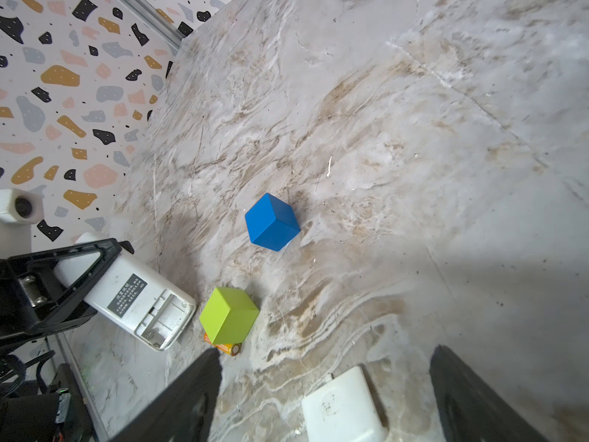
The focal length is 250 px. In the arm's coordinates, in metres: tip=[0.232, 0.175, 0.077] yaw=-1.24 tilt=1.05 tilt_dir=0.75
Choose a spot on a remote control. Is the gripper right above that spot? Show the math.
Remote control: at (139, 302)
Spot straight below the gripper: (388, 354)
Error right in the picture ≈ -0.232 m
Error up in the picture ≈ 0.042 m
Picture right, in the arm's axes = (cos(yaw), sin(yaw)) = (cos(-1.24), sin(-1.24)) = (0.325, -0.946)
Picture up, in the arm's axes = (-sin(yaw), cos(yaw)) = (0.946, 0.325)
Move = error right × picture right + error up × picture up = -0.232 × (0.325, -0.946) + 0.042 × (0.946, 0.325) = (-0.036, 0.233) m
Goal = tip + move = (0.232, 0.175) + (-0.036, 0.233) = (0.196, 0.408) m
Length of the move = √((-0.036)² + 0.233²) = 0.236 m
Lined up (within 0.02 m)? 0.236 ≥ 0.02, so no
